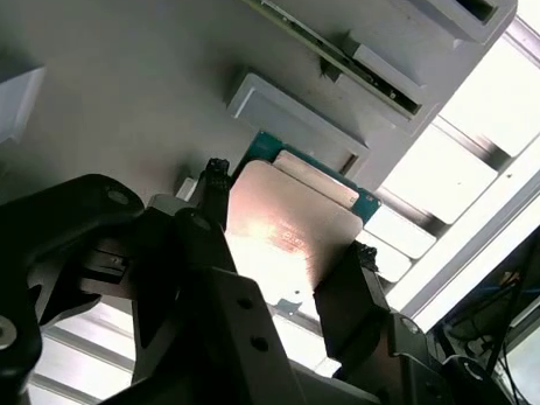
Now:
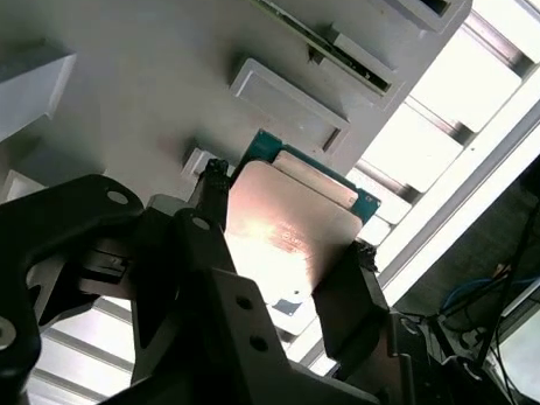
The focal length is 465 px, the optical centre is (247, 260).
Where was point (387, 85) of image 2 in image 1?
[416, 107]
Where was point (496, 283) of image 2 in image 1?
[504, 291]
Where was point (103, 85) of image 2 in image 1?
[78, 104]
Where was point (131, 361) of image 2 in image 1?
hidden
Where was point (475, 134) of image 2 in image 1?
[512, 159]
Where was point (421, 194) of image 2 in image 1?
[447, 225]
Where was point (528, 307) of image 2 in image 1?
[537, 316]
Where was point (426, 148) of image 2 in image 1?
[455, 175]
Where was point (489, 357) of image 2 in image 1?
[496, 367]
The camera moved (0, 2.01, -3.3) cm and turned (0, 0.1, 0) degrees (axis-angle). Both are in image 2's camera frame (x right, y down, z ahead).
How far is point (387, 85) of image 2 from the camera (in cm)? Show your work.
In image 1: (416, 107)
Lens distortion: small
With the camera's turn undone = (416, 107) rotated by (0, -0.1, 0) degrees = (415, 107)
Disparity in x = 415 - 387 = 28 px
Pixels from centre = 415 - 247 = 168 px
Depth = (focal length · move right - pixels from centre · move ahead) / disparity = (465 · 0 - 168 · (-3.3)) / 28 = (0 - (-554.4)) / 28 = 554.4 / 28 = 19.8 cm
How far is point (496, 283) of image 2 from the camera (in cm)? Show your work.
In image 1: (504, 291)
Lens distortion: small
With the camera's turn undone = (504, 291) rotated by (0, -0.1, 0) degrees = (503, 291)
Disparity in y = 291 - 283 = 8 px, too small to triangulate
Estimated depth ≈ 116.7 cm
